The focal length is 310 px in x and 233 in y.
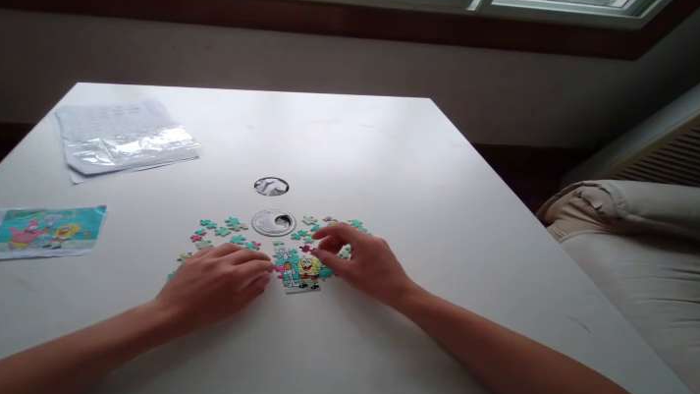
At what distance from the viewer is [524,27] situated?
5.442 feet

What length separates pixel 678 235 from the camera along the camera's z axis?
4.151 feet

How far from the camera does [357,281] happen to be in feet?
1.119

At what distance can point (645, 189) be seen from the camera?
1273 millimetres

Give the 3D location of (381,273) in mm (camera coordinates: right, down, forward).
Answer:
(32, 111, 339)

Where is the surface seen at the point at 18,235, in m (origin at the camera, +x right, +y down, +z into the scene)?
(-0.460, 0.068, 0.339)

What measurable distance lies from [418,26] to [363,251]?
169.8 cm

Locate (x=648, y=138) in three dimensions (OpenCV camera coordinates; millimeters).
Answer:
(1421, -363, 1872)

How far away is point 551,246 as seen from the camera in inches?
22.27

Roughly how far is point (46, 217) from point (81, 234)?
7.5cm

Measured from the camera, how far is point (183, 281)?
27.9 centimetres

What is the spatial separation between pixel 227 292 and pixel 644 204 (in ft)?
4.691

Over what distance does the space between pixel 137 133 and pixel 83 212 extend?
250mm

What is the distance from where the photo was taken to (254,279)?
0.330m

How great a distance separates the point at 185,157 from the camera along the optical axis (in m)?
0.538

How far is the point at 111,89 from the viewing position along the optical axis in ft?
2.206
